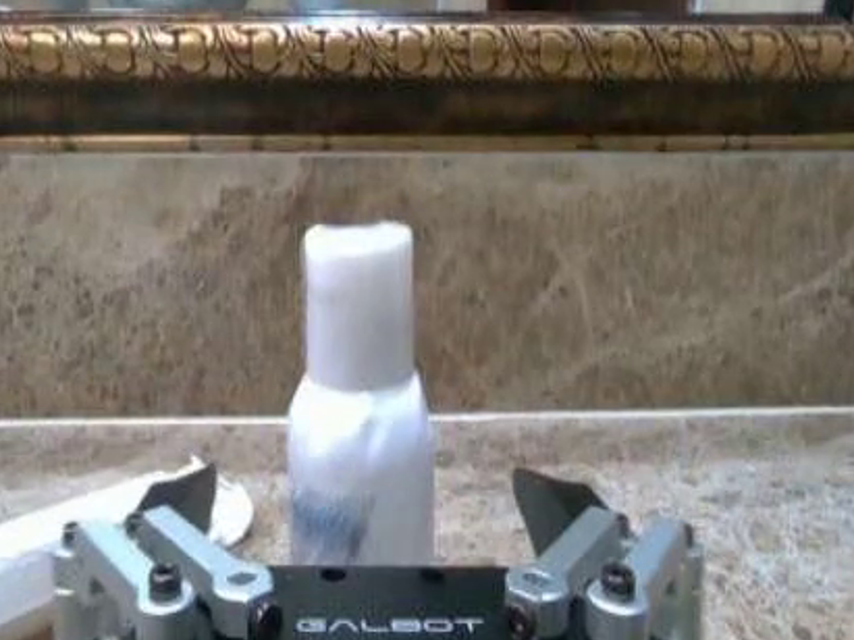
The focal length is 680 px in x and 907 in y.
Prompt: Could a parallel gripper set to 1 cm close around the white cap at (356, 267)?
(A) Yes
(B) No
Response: B

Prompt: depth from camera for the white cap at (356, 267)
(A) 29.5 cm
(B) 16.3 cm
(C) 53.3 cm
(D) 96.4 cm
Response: B

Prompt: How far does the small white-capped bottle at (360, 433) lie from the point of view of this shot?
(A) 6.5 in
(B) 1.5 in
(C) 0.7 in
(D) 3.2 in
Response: A

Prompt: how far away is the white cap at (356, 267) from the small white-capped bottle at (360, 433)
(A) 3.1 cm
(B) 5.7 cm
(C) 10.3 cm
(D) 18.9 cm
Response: A

